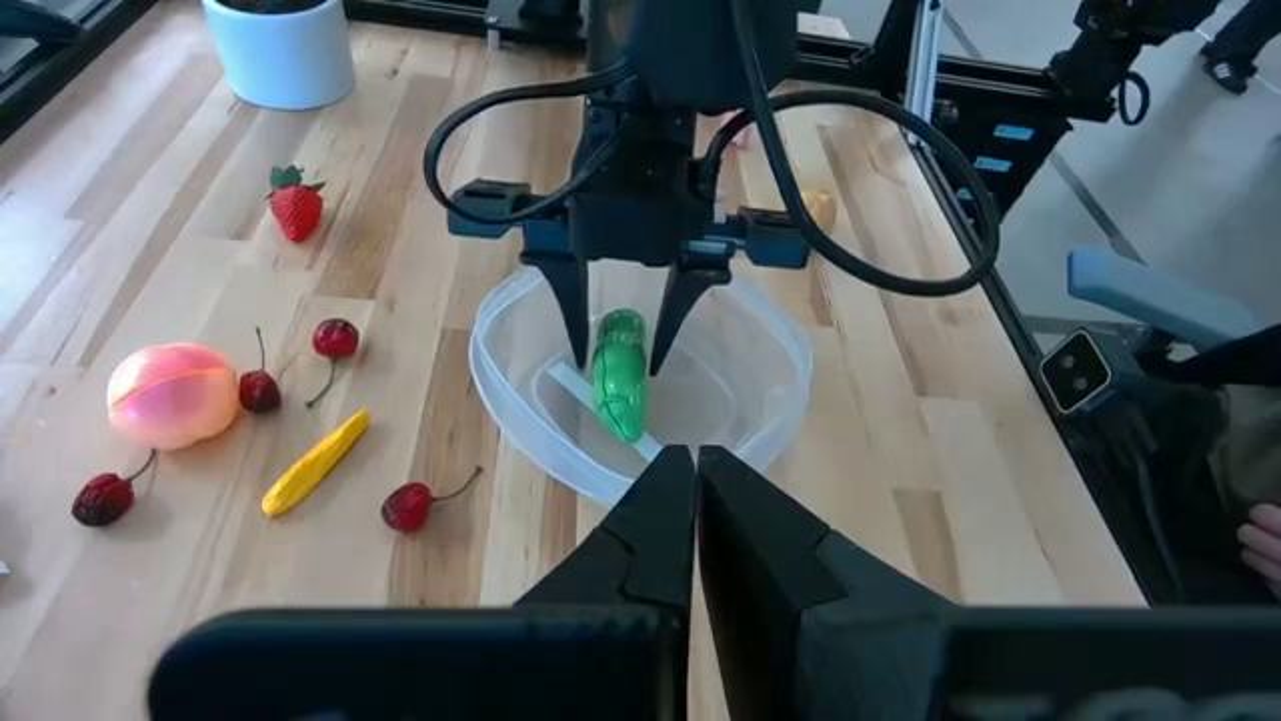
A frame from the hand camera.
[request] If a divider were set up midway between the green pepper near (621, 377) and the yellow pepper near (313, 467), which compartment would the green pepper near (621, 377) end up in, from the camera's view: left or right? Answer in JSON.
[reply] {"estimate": "right"}
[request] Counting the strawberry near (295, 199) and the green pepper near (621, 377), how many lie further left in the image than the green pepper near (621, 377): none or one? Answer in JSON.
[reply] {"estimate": "one"}
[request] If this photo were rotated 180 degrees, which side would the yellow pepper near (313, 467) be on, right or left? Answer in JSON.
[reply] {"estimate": "right"}
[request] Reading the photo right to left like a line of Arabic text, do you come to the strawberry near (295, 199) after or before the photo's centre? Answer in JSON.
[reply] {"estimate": "after"}
